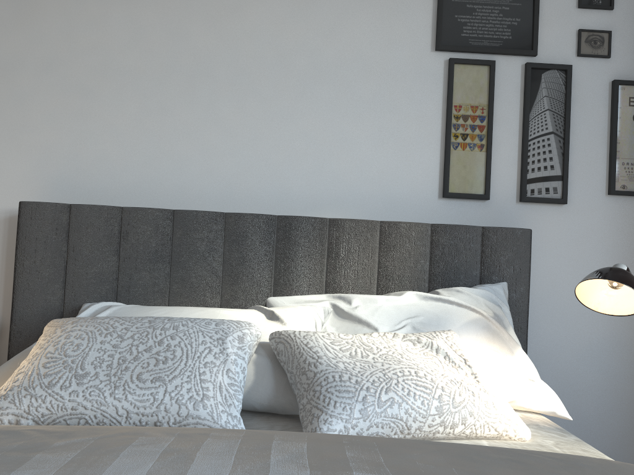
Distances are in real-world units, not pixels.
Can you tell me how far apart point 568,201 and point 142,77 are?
1.59m

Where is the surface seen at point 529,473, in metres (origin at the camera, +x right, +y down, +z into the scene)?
(0.32, 0.34, 0.82)

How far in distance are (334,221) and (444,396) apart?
2.58ft

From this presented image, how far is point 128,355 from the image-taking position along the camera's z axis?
113 centimetres

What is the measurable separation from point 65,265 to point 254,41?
3.32 ft

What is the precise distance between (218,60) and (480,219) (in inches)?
43.1

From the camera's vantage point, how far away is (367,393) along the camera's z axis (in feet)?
3.61

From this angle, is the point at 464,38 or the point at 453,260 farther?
the point at 464,38

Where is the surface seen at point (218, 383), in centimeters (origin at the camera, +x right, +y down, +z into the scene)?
(-20, 27, 110)

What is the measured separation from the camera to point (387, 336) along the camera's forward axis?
1.35 metres

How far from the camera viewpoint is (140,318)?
1.25 m

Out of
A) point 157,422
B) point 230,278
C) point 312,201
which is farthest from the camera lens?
point 312,201

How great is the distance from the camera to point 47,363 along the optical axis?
1.10m

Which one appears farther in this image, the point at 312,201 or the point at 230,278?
the point at 312,201

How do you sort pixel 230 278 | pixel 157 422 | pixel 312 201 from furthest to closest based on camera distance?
pixel 312 201
pixel 230 278
pixel 157 422

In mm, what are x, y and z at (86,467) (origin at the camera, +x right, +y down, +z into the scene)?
(-289, 276, 690)

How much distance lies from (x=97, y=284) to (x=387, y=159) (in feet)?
3.52

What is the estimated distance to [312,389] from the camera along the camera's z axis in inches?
44.0

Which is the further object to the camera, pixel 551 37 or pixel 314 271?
pixel 551 37

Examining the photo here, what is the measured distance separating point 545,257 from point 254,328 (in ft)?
3.85

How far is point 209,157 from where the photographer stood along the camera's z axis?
196cm

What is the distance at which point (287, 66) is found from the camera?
6.47 feet

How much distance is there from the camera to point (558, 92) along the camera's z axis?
1.97 meters
